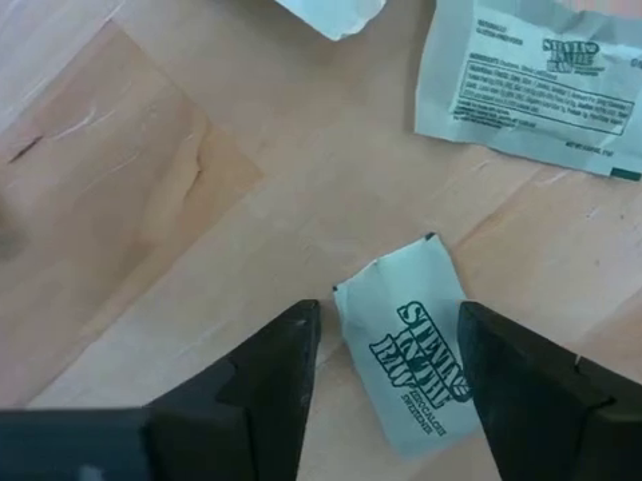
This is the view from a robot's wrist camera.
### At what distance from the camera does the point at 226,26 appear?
8.9cm

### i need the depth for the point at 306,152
9.6cm

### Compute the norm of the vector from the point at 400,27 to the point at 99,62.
6.2cm

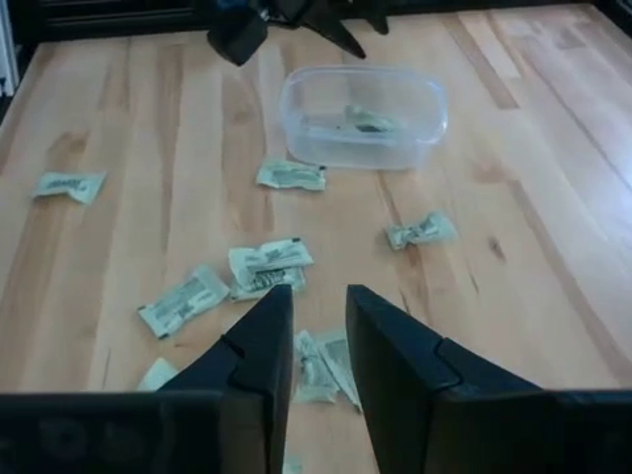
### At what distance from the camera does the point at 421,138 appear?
41.0cm

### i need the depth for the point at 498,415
5.0cm

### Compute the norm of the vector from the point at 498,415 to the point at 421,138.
38.5cm

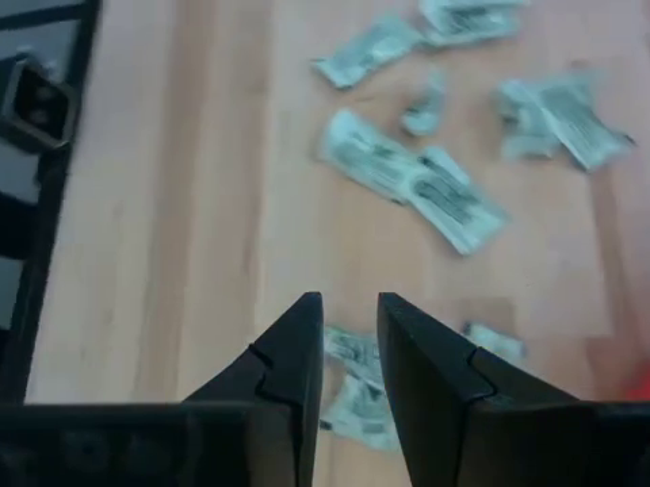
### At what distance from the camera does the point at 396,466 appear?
20.8cm

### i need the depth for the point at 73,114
29.6cm

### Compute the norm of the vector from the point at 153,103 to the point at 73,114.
5.5cm

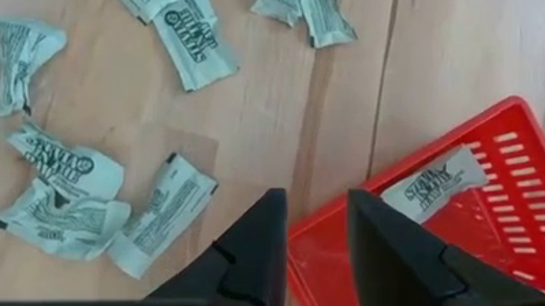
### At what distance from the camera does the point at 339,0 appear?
26.7cm

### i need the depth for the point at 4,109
22.0cm

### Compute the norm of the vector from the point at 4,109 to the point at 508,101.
25.1cm

